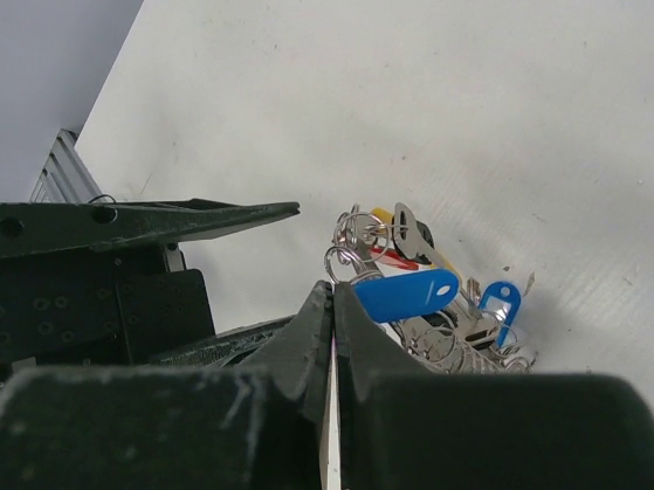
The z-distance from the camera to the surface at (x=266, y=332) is 0.194 metres.
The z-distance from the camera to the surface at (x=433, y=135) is 0.324 metres.
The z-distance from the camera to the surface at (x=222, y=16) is 0.498 metres.
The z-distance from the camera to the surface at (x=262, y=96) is 0.439 metres.
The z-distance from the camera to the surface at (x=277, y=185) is 0.410 metres.
